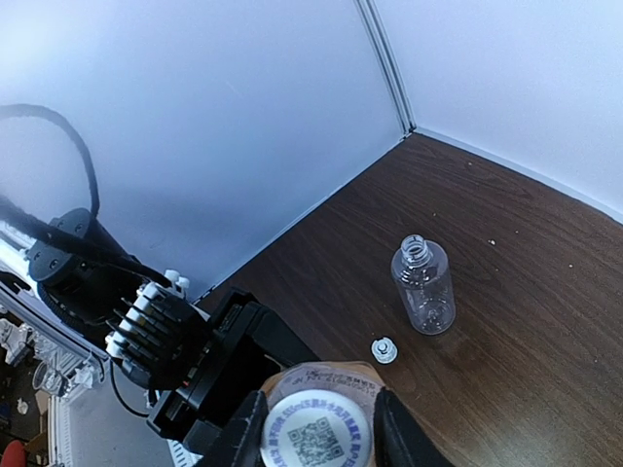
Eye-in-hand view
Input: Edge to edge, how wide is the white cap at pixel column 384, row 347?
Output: 3.4 centimetres
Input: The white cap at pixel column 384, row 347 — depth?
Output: 43.0 centimetres
